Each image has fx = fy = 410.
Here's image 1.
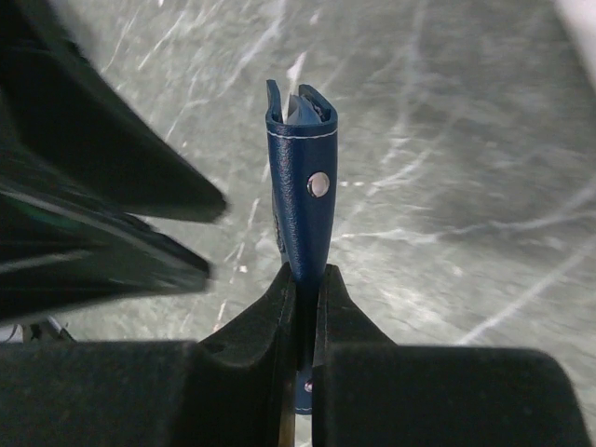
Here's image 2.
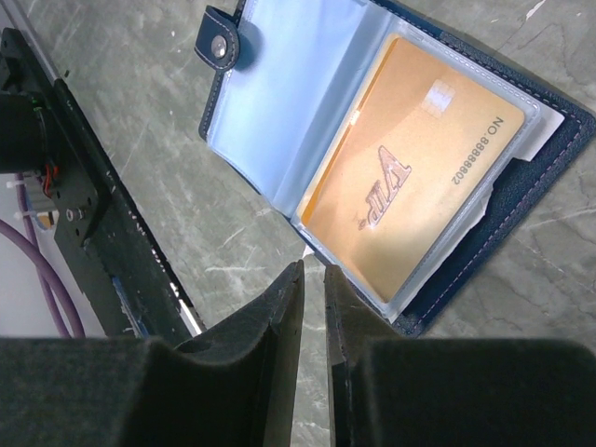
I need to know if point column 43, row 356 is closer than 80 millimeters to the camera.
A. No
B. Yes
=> B.
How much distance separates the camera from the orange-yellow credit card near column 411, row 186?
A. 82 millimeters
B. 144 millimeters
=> B.
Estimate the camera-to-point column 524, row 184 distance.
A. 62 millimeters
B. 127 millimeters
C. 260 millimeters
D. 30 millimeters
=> B.
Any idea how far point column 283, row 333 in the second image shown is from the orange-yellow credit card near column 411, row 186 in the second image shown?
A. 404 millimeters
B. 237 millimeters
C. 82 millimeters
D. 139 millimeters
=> C.
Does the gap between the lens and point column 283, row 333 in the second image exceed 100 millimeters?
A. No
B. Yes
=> A.
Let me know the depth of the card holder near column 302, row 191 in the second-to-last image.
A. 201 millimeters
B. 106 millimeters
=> B.
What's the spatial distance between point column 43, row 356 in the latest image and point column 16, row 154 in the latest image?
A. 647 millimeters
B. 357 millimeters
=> B.
